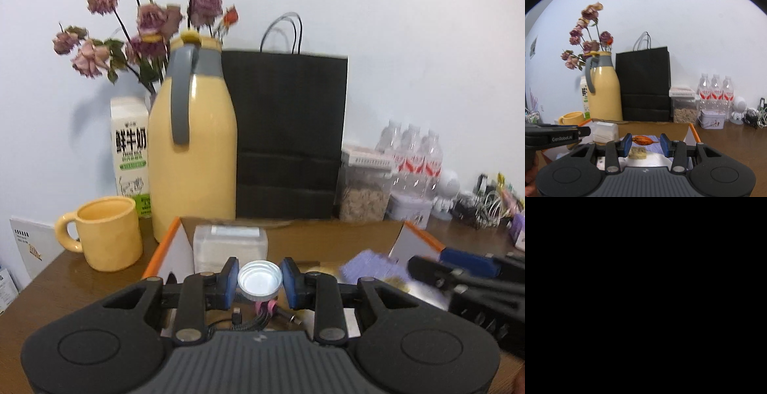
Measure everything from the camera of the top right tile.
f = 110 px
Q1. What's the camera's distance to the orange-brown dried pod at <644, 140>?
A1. 14.9 centimeters.

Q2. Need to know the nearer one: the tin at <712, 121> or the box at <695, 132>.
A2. That would be the box.

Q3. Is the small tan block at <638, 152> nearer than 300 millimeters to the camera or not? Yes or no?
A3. Yes.

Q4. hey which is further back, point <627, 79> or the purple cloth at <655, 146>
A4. Point <627, 79>, by depth.

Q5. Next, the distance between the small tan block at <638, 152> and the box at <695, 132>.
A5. It's about 14.4 centimeters.

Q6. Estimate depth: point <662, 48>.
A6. It's roughly 39.1 centimeters from the lens.

